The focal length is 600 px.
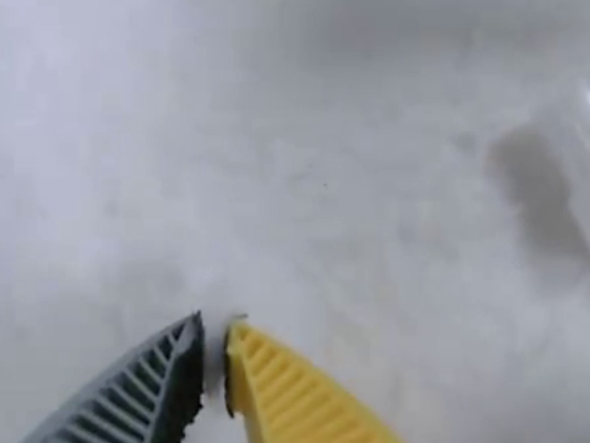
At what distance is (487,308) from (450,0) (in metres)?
0.084

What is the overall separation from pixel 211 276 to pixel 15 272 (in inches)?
2.16

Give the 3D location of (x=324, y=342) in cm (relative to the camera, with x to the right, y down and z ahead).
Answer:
(0.7, 3.1, 15.1)

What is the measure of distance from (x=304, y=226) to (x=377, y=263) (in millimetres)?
21

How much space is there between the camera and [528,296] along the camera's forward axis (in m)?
0.151

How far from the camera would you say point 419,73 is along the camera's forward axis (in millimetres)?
165

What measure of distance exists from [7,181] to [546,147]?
0.145m

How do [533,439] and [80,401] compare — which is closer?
[80,401]

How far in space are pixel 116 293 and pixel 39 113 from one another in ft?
0.191

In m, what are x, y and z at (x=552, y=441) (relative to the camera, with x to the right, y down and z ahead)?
(0.060, 0.052, 0.144)

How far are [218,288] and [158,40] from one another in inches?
2.92

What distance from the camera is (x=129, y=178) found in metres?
0.163

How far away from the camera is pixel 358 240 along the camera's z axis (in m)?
0.156

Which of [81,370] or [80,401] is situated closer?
[80,401]

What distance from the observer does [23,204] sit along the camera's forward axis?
163 mm

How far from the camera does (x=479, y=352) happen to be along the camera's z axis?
0.149m

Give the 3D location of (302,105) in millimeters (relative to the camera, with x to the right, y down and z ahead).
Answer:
(2, -32, 165)

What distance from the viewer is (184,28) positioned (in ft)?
0.565

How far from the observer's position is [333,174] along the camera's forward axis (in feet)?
0.525

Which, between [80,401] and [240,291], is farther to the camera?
[240,291]

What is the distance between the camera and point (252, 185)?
0.161m
